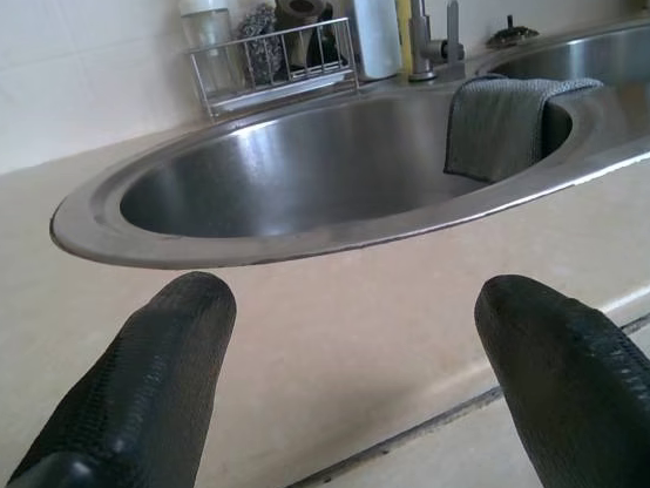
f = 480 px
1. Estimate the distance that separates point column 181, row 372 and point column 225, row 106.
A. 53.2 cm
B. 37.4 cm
A
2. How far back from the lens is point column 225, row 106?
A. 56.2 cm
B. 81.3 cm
A
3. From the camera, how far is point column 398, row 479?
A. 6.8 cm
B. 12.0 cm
B
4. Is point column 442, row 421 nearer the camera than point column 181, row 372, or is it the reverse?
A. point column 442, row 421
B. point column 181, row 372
B
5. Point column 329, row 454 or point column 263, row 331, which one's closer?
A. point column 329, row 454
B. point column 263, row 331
A
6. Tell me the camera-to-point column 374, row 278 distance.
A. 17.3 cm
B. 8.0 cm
A
